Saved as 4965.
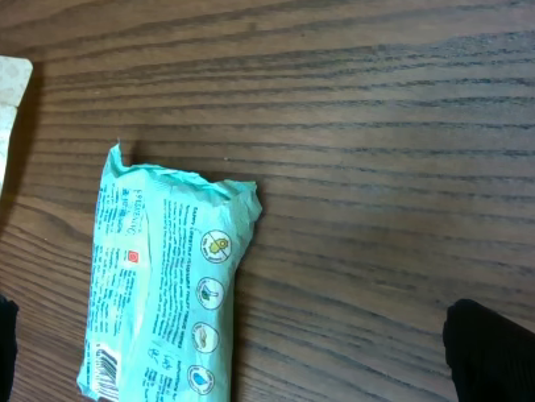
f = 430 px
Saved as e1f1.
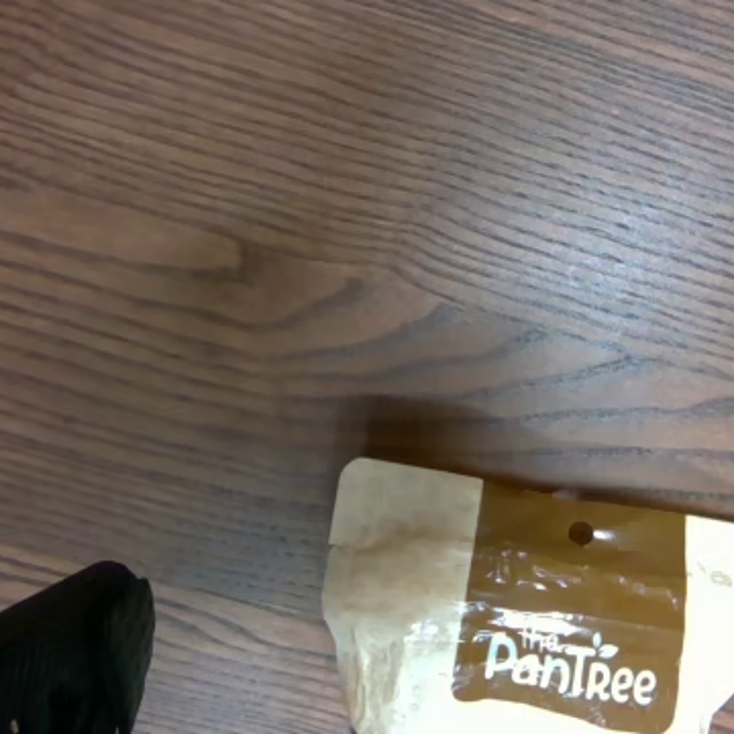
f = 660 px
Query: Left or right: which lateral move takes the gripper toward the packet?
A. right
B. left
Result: A. right
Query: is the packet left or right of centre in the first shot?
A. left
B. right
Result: A. left
